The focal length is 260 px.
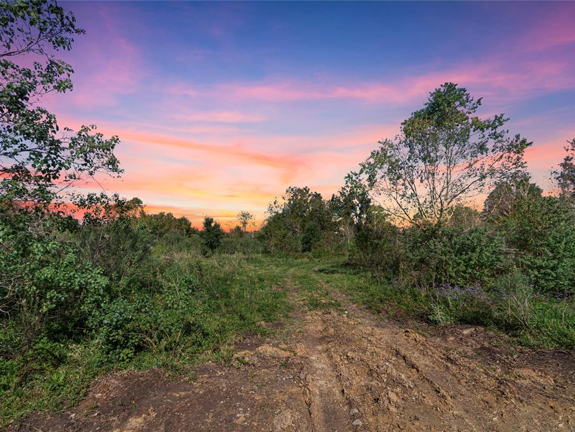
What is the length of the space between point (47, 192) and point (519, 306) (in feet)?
30.8

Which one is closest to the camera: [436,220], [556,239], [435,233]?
[556,239]

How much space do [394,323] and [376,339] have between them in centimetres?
130

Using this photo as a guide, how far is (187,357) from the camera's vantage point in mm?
4867

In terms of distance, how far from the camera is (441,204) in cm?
1205

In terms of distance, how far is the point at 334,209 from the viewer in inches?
716

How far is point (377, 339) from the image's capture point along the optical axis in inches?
217

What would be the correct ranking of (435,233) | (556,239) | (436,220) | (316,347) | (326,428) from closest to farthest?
(326,428) < (316,347) < (556,239) < (435,233) < (436,220)

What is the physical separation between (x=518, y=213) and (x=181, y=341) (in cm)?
1055

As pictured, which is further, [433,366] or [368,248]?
[368,248]

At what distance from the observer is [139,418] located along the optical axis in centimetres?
344

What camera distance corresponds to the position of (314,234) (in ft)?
83.3

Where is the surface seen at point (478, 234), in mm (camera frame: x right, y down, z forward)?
(5635, 536, 7648)

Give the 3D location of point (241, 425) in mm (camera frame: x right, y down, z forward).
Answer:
(-582, 2655, 3309)

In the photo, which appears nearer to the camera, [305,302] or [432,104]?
[305,302]

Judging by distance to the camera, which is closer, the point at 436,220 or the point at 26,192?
the point at 26,192

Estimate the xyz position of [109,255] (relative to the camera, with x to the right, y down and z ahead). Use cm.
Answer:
(-549, 122, 810)

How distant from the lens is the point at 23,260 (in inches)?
176

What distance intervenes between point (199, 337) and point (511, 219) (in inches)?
389

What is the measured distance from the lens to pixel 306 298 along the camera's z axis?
30.0 feet

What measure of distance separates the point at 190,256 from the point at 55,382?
9183 millimetres

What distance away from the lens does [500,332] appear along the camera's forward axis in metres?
5.29

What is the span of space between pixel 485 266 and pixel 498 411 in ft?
17.6
